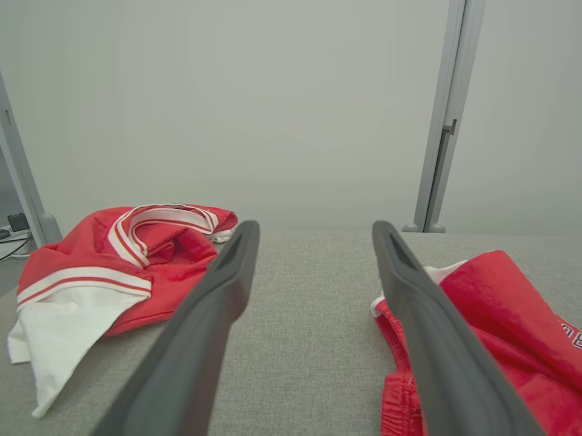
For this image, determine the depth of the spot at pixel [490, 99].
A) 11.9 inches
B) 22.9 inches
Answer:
B
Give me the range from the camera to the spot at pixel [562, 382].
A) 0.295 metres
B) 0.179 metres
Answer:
B
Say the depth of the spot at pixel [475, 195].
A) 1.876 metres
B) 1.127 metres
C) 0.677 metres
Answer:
C
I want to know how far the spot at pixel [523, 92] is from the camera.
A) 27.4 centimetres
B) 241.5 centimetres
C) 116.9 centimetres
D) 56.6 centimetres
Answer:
D
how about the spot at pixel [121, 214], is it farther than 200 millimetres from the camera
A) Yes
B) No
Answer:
A
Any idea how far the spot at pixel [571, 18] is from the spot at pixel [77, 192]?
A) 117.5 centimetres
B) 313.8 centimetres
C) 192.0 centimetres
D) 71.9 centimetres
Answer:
A
